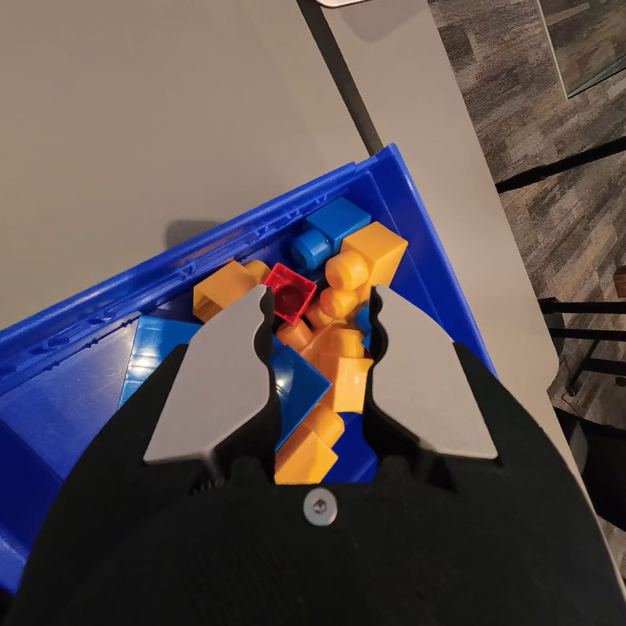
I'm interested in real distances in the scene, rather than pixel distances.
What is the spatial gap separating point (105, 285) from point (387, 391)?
114 millimetres

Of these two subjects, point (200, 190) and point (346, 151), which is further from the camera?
point (346, 151)

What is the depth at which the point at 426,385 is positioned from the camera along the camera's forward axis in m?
0.078

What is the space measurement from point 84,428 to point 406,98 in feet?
1.375

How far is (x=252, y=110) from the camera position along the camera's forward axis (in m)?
0.242

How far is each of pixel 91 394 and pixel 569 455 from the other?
753 millimetres

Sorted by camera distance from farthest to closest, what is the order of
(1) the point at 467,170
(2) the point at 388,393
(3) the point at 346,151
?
(1) the point at 467,170 → (3) the point at 346,151 → (2) the point at 388,393

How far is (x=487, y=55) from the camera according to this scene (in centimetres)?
146.4

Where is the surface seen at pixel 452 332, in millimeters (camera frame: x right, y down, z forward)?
(112, 16, 227)

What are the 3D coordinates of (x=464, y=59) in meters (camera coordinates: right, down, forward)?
(0.765, -1.277, 1.390)

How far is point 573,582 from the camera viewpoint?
45mm

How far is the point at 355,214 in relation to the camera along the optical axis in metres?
0.209

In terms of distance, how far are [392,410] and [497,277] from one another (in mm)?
397

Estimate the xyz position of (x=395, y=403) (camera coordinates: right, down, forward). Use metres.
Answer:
(0.021, 0.023, 0.073)

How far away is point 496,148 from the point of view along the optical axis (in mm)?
1503

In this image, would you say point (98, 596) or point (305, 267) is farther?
point (305, 267)

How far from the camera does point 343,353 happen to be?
0.701 feet

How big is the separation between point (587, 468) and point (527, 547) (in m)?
1.174

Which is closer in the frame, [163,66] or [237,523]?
[237,523]

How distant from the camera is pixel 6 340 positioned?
107mm

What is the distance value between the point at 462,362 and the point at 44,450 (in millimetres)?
247

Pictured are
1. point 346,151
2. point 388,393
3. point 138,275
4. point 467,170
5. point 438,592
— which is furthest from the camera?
point 467,170

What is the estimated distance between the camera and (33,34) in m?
0.184
